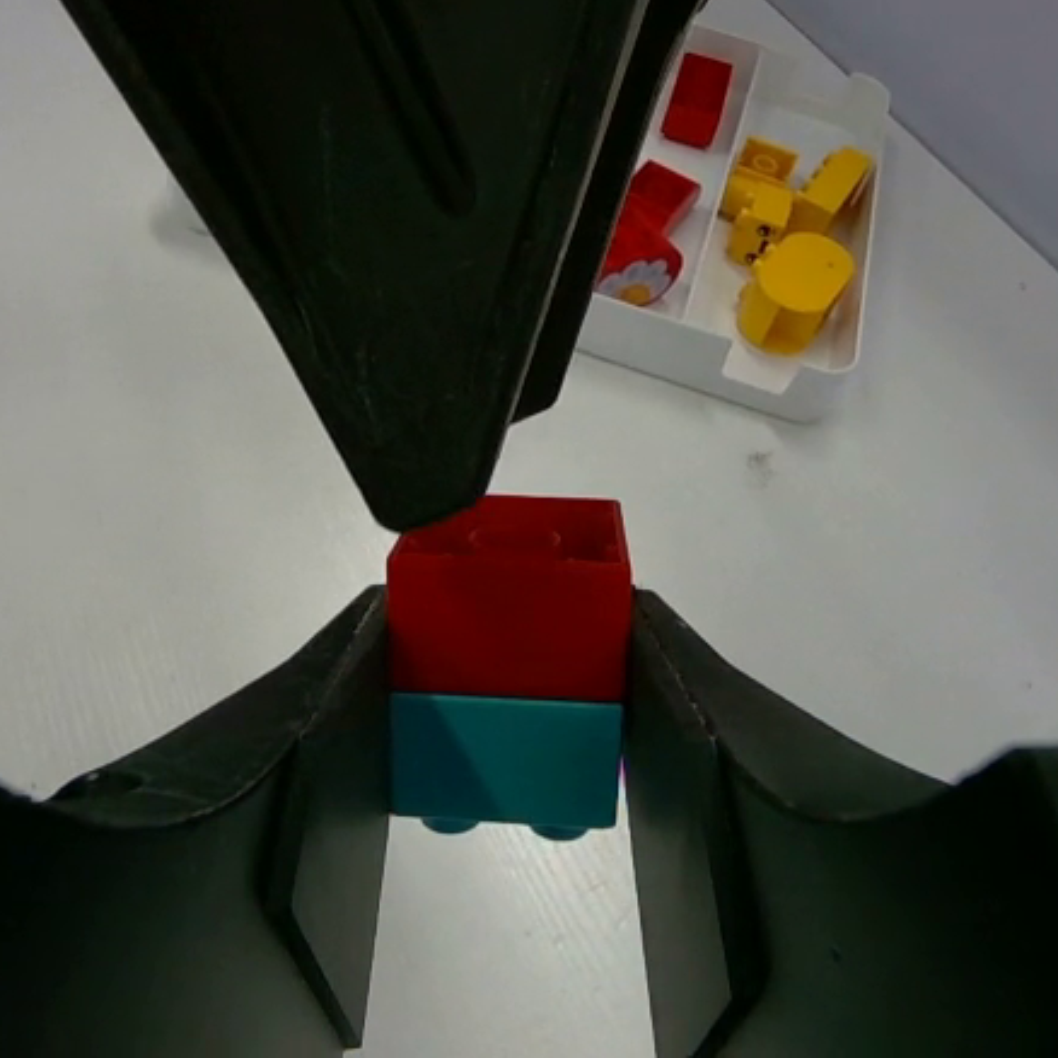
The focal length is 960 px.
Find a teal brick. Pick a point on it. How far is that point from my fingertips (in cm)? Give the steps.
Where the fingertips would meet: pixel (506, 607), depth ≈ 14.9 cm
Teal brick: pixel (474, 757), depth ≈ 12.9 cm
Ahead = object depth - fingertip depth = 12.9 - 14.9 = -2.0 cm
Right of the fingertips ≈ -0.4 cm
Down from the fingertips ≈ 1.7 cm
Distance = √(ahead² + right² + down²) = √((-2.0)² + (-0.4)² + 1.7²) = 2.7 cm
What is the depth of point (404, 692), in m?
0.128
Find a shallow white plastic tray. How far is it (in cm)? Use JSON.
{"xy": [684, 339], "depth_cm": 43.2}
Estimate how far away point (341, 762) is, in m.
0.099
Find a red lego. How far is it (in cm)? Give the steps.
Pixel: (510, 593)
Opposite edges: (388, 590), (629, 602)
Apparent span = √((629 - 388)² + (602 - 590)²) = 241 px
Actual span ≈ 3.2 cm
Distance = focal length × actual span / apparent span = 960 × 3.2 / 241 = 12.7 cm
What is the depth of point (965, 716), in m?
0.372
